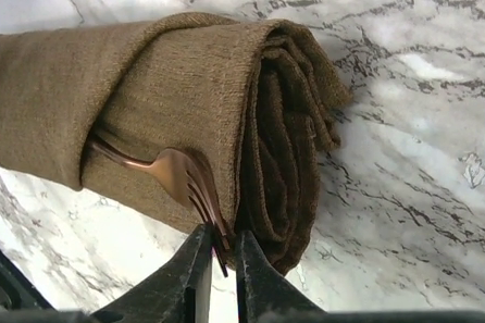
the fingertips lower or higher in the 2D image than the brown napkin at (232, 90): Lower.
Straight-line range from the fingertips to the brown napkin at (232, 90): 5.1 cm.
